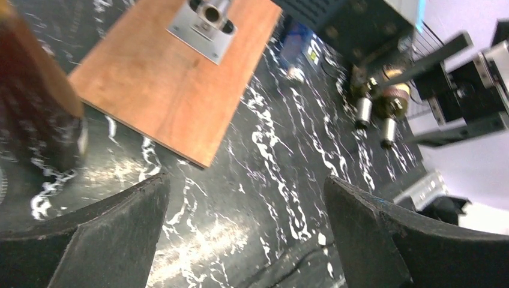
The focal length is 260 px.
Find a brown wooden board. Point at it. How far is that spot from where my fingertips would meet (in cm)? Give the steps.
Where the fingertips would meet: pixel (245, 177), depth ≈ 14.9 cm
Brown wooden board: pixel (143, 78), depth ≈ 38.2 cm
Ahead = object depth − fingertip depth = 38.2 − 14.9 = 23.3 cm
Right of the fingertips ≈ -15.4 cm
Down from the fingertips ≈ -11.9 cm
Straight-line distance = √(ahead² + right² + down²) = √(23.3² + (-15.4)² + (-11.9)²) = 30.4 cm
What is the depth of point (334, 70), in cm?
63.7
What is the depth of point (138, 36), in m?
0.39
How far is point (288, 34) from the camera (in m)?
0.54
